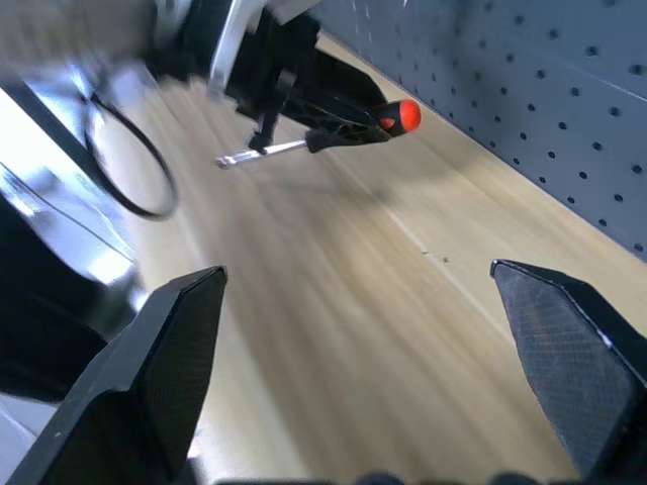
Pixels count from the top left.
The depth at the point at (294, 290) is 10.9 inches.
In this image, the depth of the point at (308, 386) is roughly 9.3 inches.
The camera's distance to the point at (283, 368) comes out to 9.6 inches.
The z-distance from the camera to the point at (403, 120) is 10.0 inches.
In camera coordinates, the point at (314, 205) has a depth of 12.6 inches.
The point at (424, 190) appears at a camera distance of 12.1 inches.
